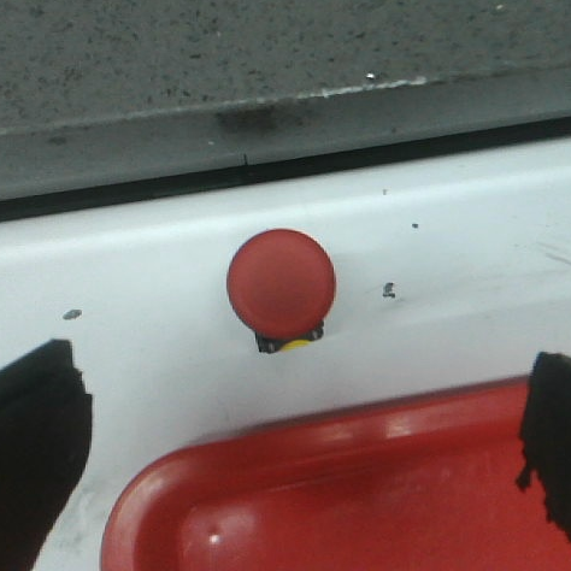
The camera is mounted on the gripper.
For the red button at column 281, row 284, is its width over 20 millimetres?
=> yes
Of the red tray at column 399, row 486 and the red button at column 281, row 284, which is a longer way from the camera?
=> the red tray
